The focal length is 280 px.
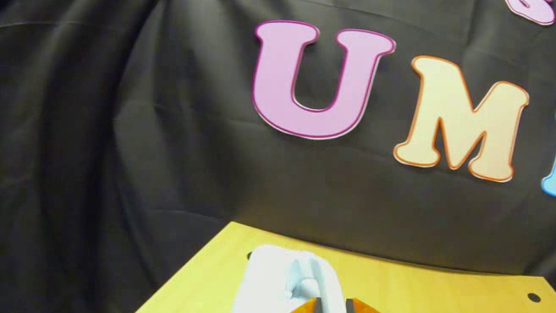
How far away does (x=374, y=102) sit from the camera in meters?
0.585

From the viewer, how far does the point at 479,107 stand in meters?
0.516

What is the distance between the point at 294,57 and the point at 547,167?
76.1cm

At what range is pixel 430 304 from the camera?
0.468 meters

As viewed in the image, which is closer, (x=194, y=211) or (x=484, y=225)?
(x=484, y=225)

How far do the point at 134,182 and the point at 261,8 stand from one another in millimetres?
688

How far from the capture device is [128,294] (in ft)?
2.553

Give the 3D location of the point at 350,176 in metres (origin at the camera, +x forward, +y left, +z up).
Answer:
(0.641, -0.177, -0.054)

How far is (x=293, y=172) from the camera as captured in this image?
69.3 cm

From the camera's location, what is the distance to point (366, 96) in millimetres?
586

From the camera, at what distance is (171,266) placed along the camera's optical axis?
89.0 centimetres

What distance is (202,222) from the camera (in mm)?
823

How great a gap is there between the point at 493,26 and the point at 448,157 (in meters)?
0.442

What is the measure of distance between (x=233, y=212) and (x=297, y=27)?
0.608m

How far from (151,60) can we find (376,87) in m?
0.652

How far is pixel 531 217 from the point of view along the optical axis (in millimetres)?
496

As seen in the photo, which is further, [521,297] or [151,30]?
[151,30]

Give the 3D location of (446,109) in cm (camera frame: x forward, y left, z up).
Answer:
(53.9, -38.6, 13.8)

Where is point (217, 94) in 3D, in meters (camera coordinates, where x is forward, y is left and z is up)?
(0.702, 0.166, 0.189)

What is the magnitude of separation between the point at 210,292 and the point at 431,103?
692 mm
